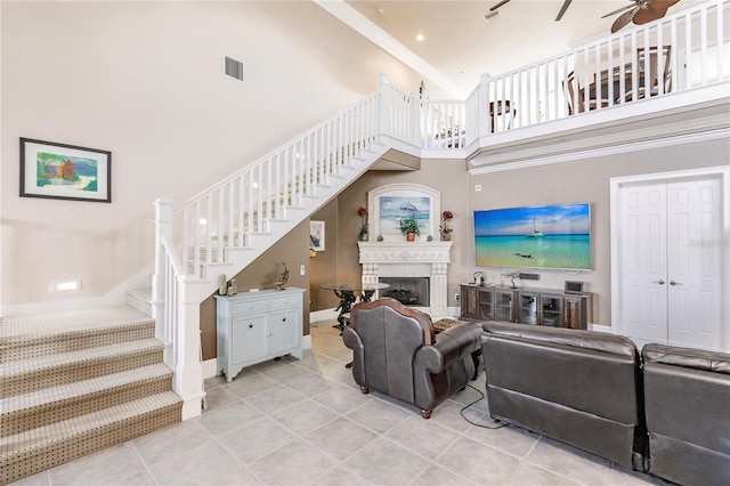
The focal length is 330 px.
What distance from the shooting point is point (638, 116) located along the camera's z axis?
4230 mm

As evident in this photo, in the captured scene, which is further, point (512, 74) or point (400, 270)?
point (400, 270)

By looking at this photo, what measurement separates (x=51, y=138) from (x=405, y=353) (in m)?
4.30

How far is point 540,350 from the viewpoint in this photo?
2.38 m

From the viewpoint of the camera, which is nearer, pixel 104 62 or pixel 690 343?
pixel 104 62

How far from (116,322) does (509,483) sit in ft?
11.7

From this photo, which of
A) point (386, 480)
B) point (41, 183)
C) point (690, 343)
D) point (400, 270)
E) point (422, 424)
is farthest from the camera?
point (400, 270)

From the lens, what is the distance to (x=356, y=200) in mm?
6812

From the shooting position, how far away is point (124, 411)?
2684 millimetres

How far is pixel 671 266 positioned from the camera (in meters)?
4.71

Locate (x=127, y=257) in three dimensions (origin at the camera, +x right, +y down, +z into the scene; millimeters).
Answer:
(-2902, 174, 4047)

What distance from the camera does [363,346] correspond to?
336 centimetres

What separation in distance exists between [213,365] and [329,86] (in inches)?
214

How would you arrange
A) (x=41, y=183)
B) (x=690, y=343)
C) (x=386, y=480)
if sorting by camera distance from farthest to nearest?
(x=690, y=343) → (x=41, y=183) → (x=386, y=480)

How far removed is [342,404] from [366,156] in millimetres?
3821

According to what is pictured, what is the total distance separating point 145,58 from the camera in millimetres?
4176

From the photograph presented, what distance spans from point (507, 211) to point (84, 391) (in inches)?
242

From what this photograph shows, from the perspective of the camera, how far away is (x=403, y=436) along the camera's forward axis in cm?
267

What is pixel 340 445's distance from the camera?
255 centimetres

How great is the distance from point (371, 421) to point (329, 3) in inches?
281

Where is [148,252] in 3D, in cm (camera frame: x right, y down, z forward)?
(-274, 12, 421)

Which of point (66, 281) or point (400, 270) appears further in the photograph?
point (400, 270)

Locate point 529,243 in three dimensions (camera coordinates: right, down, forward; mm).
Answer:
(2879, 10, 5793)
